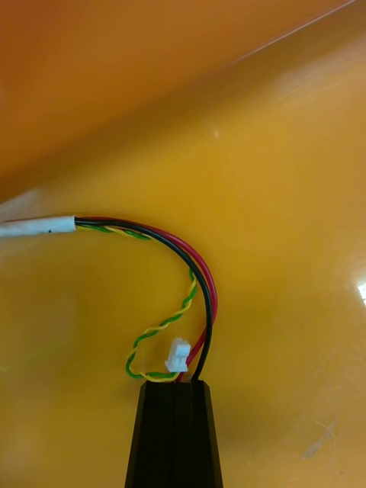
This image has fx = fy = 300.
(1) Along whichever side is longest, how long is the small white plug at (x=178, y=354)?
Solution: 1.0 centimetres
